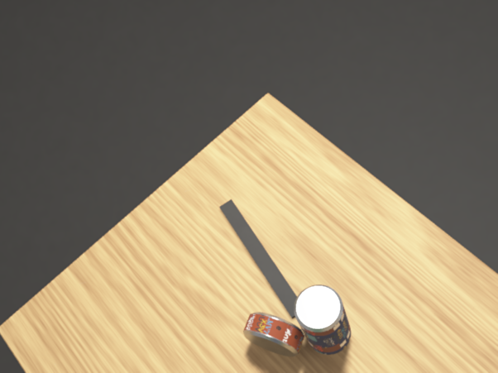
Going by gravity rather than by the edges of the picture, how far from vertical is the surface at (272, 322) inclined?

about 83 deg

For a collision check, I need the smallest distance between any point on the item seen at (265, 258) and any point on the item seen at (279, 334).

about 2cm

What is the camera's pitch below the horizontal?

about 59 deg

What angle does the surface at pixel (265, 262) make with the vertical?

about 90 deg

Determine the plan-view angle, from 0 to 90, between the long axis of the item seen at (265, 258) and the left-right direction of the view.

about 60 deg

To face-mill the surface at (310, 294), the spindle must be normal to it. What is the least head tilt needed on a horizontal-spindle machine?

about 89 deg

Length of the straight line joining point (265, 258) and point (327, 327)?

about 22cm

